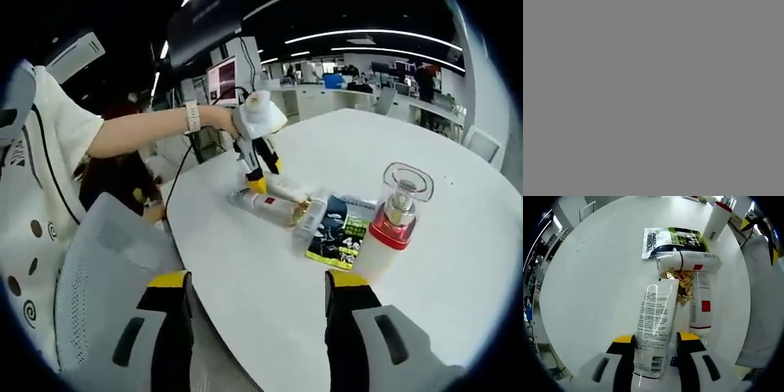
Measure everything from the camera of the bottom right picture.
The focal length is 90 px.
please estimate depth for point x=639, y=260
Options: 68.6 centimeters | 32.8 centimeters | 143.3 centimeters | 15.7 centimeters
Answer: 15.7 centimeters
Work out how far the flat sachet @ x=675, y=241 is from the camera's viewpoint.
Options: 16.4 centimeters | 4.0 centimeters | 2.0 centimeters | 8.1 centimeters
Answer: 16.4 centimeters
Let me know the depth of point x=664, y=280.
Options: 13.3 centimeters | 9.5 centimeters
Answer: 13.3 centimeters
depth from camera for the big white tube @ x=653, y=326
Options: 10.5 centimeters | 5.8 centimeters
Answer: 10.5 centimeters
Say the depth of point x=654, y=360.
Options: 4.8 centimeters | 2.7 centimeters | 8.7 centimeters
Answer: 8.7 centimeters
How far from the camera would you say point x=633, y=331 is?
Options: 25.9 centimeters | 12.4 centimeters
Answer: 12.4 centimeters
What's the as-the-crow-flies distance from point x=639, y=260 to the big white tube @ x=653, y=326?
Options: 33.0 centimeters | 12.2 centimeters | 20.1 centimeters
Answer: 12.2 centimeters
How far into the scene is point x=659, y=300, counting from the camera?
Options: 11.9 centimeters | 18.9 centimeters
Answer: 11.9 centimeters
